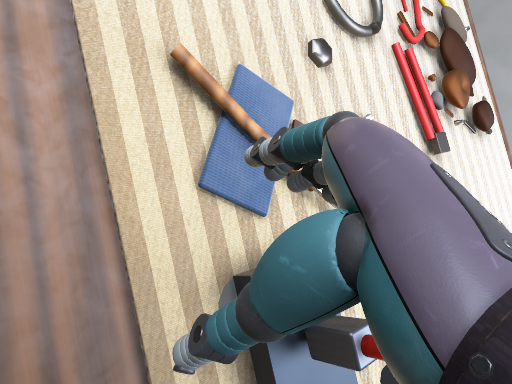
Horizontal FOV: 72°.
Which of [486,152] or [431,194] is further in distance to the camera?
[486,152]

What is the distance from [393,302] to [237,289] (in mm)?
416

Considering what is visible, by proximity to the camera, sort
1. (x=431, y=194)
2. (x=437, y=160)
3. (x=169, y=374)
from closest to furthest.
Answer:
(x=431, y=194), (x=169, y=374), (x=437, y=160)

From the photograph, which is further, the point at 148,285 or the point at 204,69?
the point at 204,69

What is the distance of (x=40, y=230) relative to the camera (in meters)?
0.38

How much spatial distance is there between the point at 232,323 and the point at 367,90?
2.397 ft

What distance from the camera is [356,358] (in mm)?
391

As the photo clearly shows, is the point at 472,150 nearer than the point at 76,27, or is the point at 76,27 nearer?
the point at 76,27

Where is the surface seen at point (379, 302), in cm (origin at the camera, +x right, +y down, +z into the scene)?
(2.8, 2.5, 8.2)

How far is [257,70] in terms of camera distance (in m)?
0.59

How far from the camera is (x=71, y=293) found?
0.39 m

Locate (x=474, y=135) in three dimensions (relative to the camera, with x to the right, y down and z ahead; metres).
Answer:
(0.632, -0.163, 1.026)

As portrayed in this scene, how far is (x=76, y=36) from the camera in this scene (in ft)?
1.46

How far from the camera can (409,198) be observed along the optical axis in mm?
90

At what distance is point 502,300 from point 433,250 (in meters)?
0.02

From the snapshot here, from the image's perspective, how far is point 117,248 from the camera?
425 mm

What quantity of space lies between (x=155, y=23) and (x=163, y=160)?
199mm

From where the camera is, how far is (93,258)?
0.41m

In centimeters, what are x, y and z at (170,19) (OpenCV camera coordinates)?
(-12.4, -25.0, 51.4)

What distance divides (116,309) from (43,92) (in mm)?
265

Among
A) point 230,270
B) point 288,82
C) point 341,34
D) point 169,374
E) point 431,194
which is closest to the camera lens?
point 431,194

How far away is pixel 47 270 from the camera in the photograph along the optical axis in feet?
1.25

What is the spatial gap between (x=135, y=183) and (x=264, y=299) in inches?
14.31
